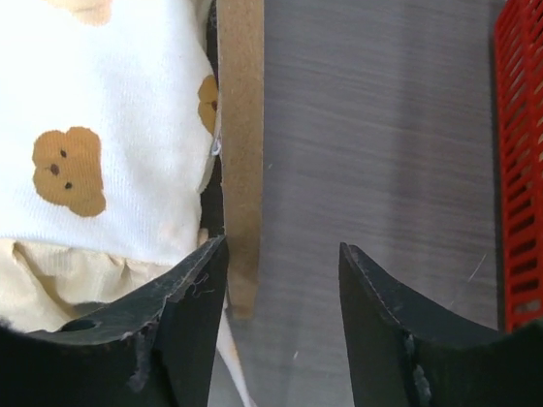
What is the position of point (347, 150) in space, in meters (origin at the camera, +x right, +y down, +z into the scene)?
(0.068, -0.047, 0.370)

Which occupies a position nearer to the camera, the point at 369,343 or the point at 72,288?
the point at 369,343

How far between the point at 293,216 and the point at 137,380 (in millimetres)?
281

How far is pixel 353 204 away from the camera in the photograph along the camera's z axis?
0.351 metres

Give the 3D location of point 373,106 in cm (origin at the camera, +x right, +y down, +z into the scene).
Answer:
(9.6, -9.1, 38.9)

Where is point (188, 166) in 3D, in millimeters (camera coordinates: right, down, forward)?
(-45, -20, 230)

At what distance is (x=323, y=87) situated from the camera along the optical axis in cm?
39.3

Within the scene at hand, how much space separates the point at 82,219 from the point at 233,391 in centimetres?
16.0

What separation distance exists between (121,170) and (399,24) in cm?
34.4

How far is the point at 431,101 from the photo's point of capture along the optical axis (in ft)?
1.303

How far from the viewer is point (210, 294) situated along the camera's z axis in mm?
122

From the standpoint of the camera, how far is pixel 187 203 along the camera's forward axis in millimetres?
230

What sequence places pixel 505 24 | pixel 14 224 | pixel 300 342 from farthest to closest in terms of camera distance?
pixel 505 24 > pixel 300 342 > pixel 14 224

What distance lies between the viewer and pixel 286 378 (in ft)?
0.977

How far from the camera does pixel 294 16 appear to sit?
422mm

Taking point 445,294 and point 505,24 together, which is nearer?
point 445,294

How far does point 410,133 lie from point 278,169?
0.130 meters

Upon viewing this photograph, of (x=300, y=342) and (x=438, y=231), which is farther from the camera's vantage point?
(x=438, y=231)

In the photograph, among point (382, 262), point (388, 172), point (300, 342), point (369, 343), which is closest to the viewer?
point (369, 343)

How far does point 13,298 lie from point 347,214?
237mm

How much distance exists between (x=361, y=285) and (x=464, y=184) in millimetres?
305

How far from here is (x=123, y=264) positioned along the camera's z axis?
8.94 inches

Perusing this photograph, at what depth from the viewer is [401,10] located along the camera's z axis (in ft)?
1.438
